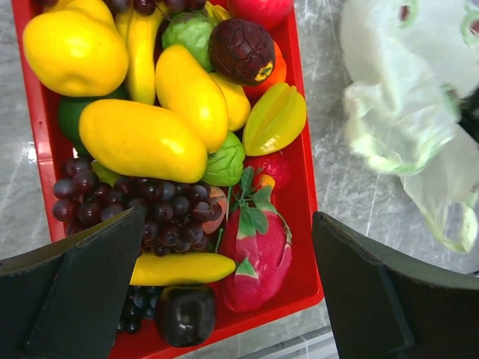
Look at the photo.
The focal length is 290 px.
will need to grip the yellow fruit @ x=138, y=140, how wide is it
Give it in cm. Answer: about 6.1cm
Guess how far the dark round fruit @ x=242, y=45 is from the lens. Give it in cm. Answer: about 27.6cm
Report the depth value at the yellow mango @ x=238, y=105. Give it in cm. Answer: about 33.3cm
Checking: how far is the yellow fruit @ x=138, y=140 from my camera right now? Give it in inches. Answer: about 9.3in
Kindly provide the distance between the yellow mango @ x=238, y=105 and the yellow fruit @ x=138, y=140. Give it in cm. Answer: about 13.7cm
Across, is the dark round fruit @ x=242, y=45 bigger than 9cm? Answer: nope
